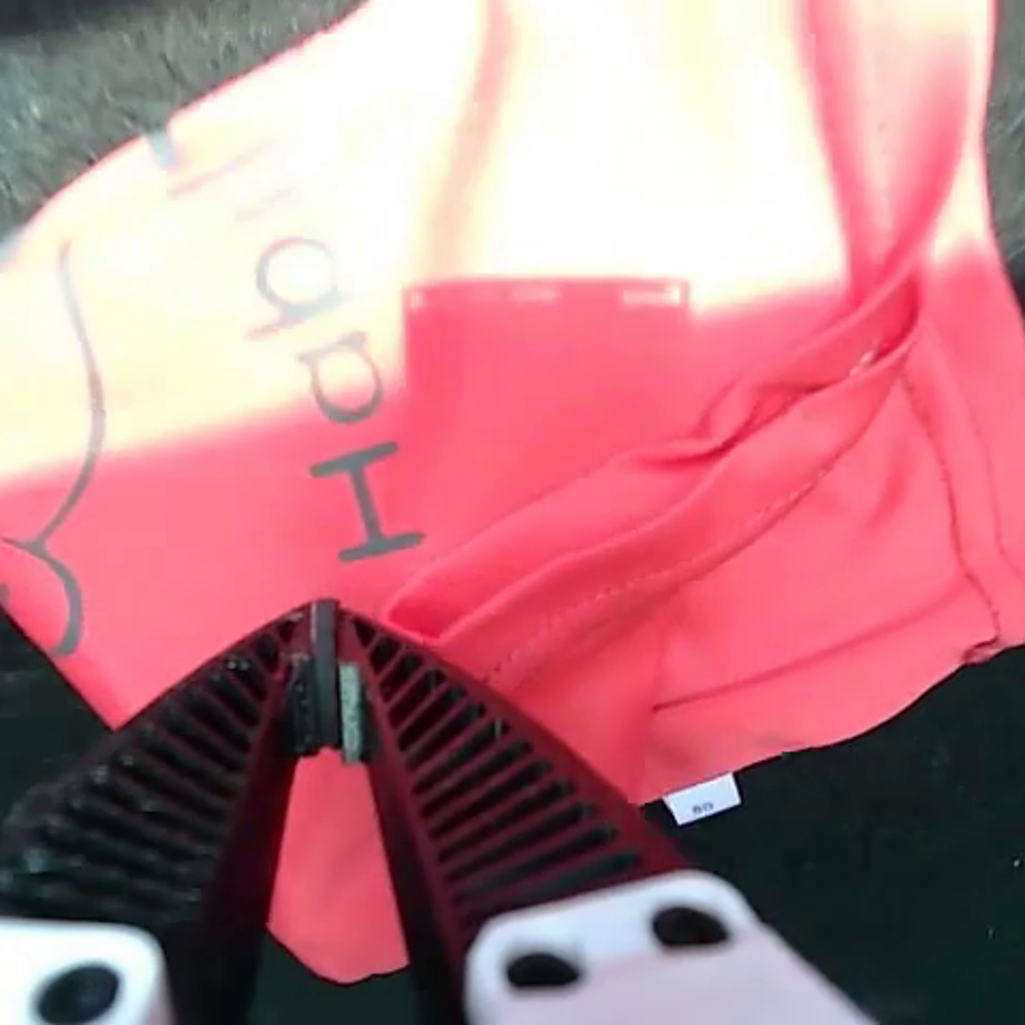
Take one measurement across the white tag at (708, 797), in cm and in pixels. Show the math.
Physical span: about 1.4 cm
Endpoints: (671, 812), (737, 787)
Span in pixels = sqrt((737 - 671)^2 + (812 - 787)^2) = 71 px
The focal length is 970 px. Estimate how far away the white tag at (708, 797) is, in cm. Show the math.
Depth = focal length * physical span / span in pixels = 970 * 1.4 / 71 = 19.1 cm
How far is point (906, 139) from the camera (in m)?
0.141
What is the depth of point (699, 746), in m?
0.175
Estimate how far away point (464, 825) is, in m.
0.092
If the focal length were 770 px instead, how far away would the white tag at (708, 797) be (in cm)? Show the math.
Depth = focal length * physical span / span in pixels = 770 * 1.4 / 71 = 15.2 cm
